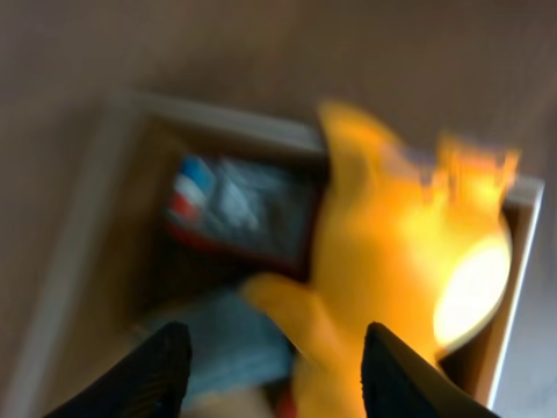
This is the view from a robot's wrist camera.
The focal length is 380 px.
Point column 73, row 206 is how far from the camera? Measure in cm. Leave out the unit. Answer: 29.4
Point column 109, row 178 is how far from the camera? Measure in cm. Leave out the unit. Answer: 29.3
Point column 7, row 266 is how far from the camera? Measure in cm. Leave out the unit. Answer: 29.6
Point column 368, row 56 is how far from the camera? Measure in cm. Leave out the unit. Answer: 27.0
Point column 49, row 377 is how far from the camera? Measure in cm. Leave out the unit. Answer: 27.4
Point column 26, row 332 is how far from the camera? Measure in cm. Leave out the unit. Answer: 28.4
